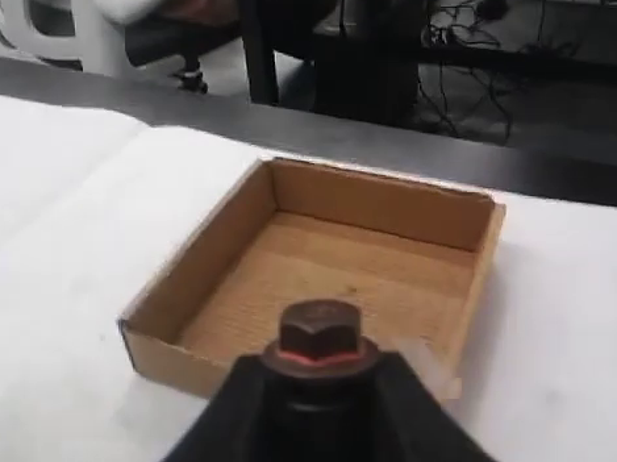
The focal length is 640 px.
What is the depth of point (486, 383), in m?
0.318
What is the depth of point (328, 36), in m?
1.568
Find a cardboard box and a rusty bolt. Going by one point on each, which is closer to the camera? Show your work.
Cardboard box: pixel (400, 248), depth ~ 39.5 cm
Rusty bolt: pixel (319, 329), depth ~ 10.2 cm
Compare the depths: 10.2 < 39.5
Closer: rusty bolt
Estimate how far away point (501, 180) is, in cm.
45.2
